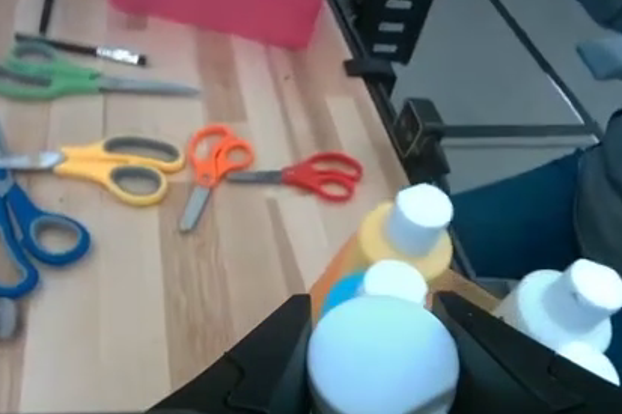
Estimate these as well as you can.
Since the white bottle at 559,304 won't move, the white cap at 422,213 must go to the right in the image to meet it.
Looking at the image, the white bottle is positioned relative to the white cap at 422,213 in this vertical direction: down.
